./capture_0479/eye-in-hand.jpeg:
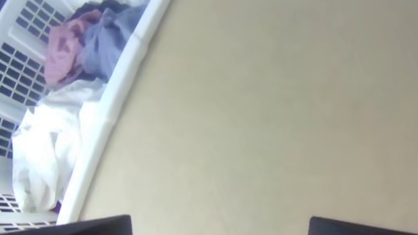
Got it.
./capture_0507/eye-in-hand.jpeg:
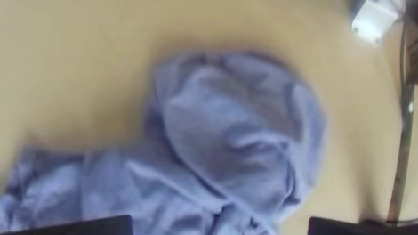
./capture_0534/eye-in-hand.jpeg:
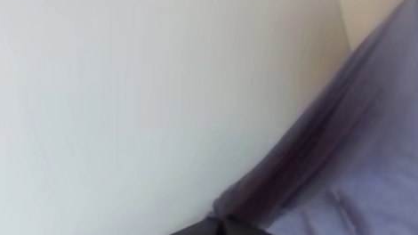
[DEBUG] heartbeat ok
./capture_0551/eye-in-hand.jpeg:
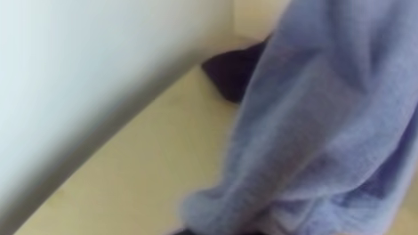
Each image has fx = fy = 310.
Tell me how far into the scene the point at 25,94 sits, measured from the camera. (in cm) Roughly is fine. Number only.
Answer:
56
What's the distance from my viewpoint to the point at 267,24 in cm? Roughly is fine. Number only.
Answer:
113
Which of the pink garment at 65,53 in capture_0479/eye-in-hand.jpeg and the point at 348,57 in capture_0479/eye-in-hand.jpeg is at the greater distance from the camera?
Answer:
pink garment at 65,53 in capture_0479/eye-in-hand.jpeg
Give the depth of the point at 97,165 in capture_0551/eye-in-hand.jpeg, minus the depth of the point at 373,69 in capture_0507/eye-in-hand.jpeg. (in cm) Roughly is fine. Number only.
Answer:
13
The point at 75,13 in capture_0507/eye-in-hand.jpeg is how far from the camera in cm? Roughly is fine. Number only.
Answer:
43
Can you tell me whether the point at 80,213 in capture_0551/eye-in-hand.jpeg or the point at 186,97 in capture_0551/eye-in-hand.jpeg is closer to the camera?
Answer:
point at 80,213 in capture_0551/eye-in-hand.jpeg
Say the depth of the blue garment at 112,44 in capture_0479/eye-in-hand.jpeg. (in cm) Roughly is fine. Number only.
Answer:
44
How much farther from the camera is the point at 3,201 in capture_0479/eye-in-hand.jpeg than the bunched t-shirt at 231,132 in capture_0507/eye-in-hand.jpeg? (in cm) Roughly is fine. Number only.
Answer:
16
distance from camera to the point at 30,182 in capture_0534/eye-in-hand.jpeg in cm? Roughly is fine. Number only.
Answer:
40
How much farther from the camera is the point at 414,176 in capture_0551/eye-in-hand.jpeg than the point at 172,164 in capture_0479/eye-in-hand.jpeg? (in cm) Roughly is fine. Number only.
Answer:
15
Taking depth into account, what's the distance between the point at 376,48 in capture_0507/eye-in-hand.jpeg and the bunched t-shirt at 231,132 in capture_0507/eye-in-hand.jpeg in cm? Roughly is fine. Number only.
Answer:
29
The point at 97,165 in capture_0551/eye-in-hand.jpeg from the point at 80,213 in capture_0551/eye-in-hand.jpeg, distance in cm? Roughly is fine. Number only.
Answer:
10
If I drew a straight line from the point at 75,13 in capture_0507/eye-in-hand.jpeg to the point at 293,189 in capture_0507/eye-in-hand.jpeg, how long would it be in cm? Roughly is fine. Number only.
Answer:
40
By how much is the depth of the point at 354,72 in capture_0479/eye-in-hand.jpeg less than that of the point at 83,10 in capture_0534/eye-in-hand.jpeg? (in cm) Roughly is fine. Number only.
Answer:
9
